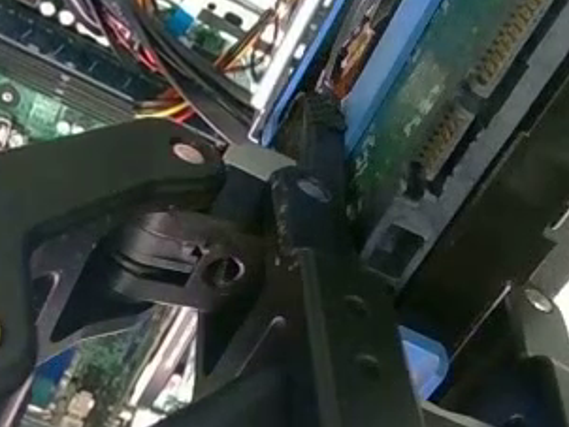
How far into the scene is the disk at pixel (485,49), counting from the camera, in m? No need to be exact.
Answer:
0.11 m
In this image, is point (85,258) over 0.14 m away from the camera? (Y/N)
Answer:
N
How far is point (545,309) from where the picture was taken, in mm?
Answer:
118 mm
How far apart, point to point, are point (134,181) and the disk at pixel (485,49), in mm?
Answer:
53 mm
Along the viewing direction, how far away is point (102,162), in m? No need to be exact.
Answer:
0.10 m
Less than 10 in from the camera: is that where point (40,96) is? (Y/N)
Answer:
N
